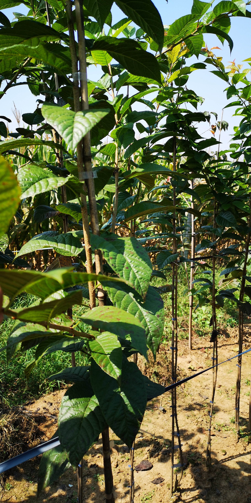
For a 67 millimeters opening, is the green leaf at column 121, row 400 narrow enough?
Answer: no
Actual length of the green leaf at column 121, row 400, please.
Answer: roughly 195 millimeters
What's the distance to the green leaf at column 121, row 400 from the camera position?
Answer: roughly 928 millimeters
